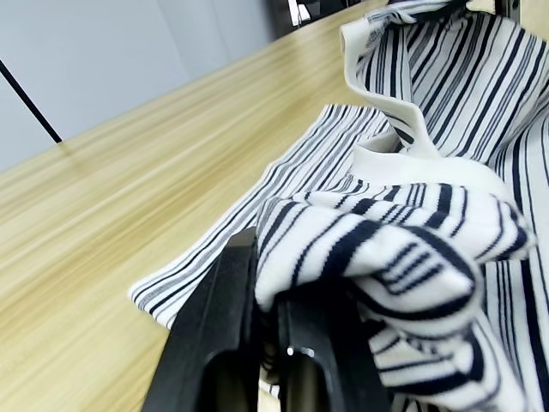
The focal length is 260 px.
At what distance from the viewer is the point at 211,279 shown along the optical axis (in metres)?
0.063

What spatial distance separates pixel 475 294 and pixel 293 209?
4.3 cm

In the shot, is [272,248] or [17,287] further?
[17,287]

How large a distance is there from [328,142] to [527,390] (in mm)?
246

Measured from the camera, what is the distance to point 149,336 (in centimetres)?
15.9

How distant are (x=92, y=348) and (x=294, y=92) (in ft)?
1.471

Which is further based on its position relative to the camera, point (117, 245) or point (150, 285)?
point (117, 245)

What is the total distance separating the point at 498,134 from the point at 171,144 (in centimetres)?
41.2

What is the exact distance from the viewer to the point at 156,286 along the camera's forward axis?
0.188 metres

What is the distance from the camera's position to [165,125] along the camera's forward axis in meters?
0.522

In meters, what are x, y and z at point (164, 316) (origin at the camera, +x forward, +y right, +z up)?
(0.166, -0.072, -0.061)

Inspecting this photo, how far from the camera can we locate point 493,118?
18.5 centimetres

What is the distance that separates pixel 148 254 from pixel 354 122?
0.259 m

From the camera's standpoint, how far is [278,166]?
273 mm

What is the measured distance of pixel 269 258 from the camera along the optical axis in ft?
0.201

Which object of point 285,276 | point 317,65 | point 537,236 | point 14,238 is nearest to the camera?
point 285,276

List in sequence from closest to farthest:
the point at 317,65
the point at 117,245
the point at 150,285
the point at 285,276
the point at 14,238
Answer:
1. the point at 285,276
2. the point at 150,285
3. the point at 117,245
4. the point at 14,238
5. the point at 317,65

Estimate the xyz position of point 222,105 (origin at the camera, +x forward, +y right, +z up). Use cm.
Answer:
(52.2, -11.0, 23.3)

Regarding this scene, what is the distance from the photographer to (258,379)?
0.197 ft

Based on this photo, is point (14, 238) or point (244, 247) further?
point (14, 238)

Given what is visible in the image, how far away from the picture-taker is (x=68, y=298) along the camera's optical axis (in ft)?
0.676

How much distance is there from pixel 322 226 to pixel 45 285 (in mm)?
277

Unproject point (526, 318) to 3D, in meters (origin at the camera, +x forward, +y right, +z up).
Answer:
(0.111, 0.108, -0.042)
